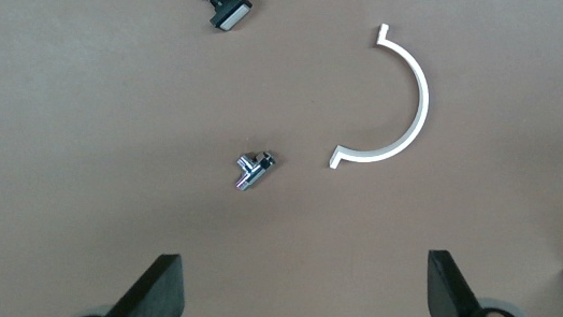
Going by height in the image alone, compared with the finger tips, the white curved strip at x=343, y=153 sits higher.
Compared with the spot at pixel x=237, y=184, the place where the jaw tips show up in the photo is lower.
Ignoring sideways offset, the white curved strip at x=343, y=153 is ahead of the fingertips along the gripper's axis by 37.1 cm.
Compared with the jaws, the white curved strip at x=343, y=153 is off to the right.
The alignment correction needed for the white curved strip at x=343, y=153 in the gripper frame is 2.3 cm to the right and 3.3 cm down.
